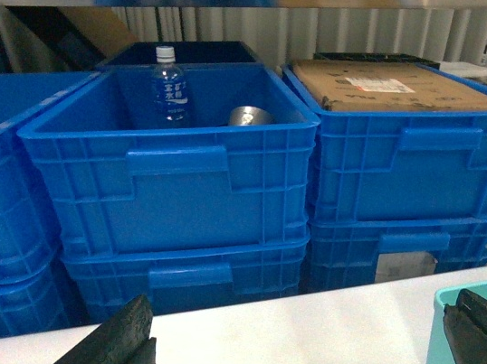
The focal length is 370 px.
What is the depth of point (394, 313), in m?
0.436
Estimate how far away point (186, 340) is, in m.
0.399
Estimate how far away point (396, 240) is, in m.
0.521
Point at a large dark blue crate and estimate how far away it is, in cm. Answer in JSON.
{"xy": [16, 229], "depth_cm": 37.8}
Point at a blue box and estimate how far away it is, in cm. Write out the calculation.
Pixel: (135, 185)
Edges: (39, 168), (311, 149)
Apparent span = sqrt((311 - 39)**2 + (168 - 149)**2) = 273 px
True span ~ 28.9 cm
Depth = focal length * true span / apparent span = 370 * 28.9 / 273 = 39.2 cm
